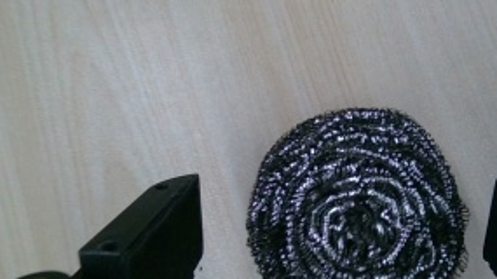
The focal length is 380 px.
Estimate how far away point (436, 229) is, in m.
0.09
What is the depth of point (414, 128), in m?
0.10
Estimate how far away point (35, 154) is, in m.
0.14
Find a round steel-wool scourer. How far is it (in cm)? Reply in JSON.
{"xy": [360, 215], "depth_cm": 9.3}
